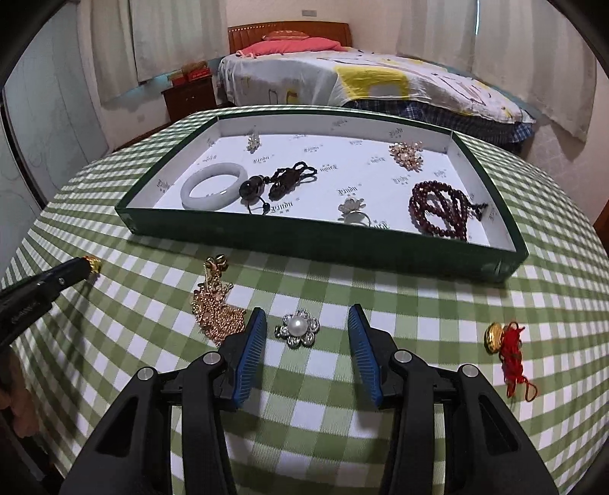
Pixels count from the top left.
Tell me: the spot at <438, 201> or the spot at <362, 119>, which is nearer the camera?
the spot at <438, 201>
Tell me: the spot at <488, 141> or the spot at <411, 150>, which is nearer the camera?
the spot at <411, 150>
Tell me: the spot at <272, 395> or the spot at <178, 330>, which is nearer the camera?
the spot at <272, 395>
